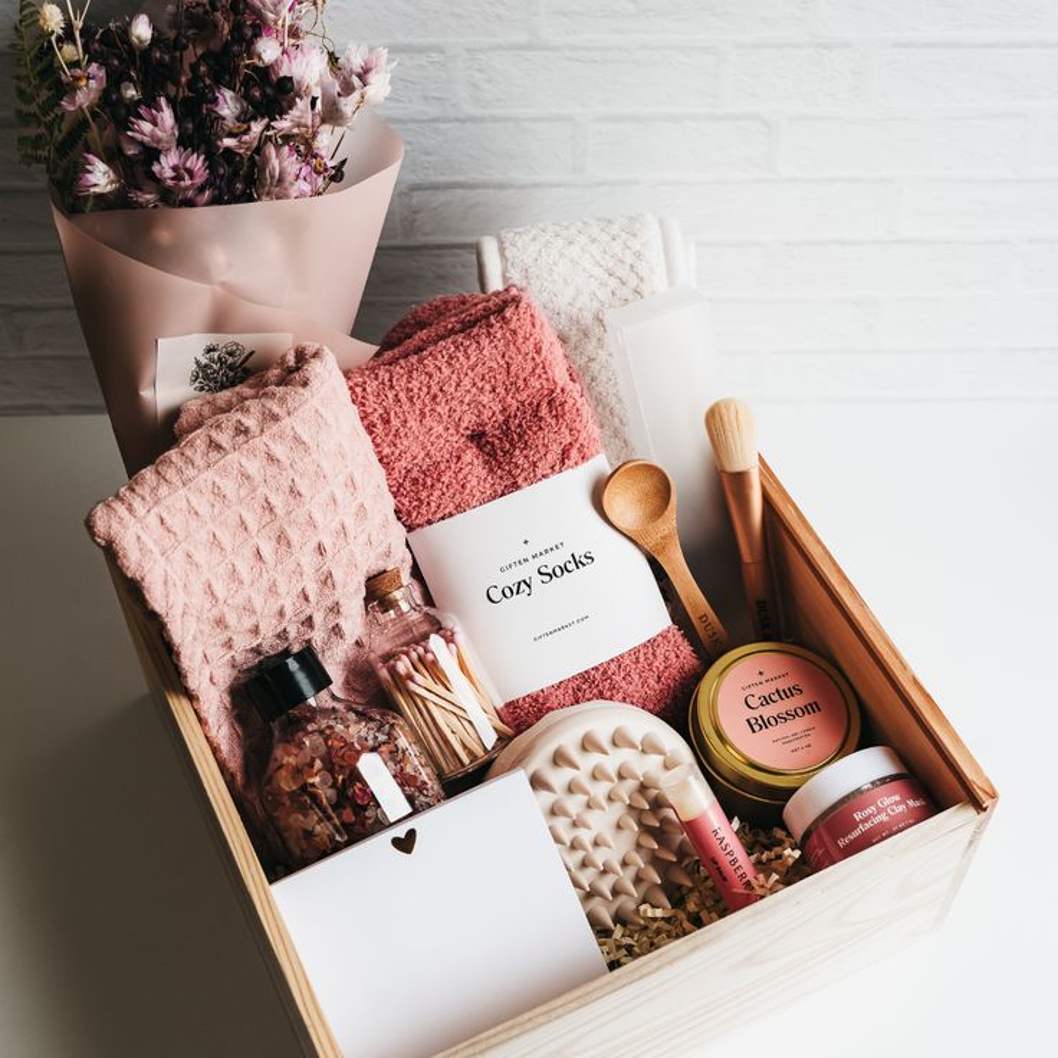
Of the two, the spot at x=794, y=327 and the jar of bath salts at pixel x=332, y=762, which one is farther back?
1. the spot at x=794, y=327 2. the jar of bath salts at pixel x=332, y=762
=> 1
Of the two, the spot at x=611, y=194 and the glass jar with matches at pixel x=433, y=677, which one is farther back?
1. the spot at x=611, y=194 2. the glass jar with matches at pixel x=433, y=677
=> 1
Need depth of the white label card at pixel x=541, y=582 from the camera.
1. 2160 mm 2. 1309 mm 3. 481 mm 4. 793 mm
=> 4
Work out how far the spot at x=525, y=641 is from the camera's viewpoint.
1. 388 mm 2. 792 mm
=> 2
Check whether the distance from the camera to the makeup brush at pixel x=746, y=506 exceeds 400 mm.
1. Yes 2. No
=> 1
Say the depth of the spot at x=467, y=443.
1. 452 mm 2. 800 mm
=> 2
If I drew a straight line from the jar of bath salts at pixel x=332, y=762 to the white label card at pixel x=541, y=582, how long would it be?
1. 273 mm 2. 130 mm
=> 2
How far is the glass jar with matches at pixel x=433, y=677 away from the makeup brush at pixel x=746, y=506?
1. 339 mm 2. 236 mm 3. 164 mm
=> 3
